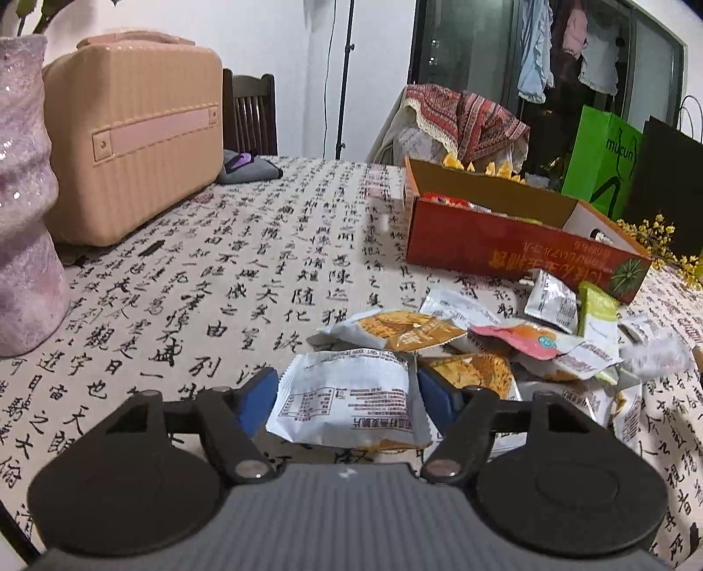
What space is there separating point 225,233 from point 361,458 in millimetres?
295

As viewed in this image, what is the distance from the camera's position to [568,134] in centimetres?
263.3

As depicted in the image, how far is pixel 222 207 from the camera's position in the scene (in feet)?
1.380

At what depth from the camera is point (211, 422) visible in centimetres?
7.6

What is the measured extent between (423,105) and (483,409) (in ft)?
4.207

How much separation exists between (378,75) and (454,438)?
1.952 m

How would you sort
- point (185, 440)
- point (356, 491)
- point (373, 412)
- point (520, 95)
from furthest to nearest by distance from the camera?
point (520, 95) > point (185, 440) > point (373, 412) > point (356, 491)

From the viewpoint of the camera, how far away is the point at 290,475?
57 mm

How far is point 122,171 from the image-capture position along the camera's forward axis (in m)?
0.278

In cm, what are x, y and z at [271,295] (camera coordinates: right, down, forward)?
(-6.4, 0.2, 26.6)

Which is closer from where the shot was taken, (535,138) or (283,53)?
(283,53)

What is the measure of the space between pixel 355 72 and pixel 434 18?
2.279 ft

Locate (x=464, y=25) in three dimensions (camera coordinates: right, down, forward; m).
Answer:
(0.725, -1.681, 1.460)

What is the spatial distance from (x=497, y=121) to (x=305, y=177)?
919mm

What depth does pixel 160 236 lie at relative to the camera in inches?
13.35

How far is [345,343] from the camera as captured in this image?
0.729 feet

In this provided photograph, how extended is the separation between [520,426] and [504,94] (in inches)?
89.39

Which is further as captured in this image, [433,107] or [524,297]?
[433,107]

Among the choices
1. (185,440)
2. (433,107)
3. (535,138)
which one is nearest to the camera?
(185,440)

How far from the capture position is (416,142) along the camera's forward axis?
1.110m

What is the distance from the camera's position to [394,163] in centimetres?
118.4

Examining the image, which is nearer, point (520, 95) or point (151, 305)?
point (151, 305)

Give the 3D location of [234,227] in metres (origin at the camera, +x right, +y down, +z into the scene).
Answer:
(-0.137, -0.078, 0.372)
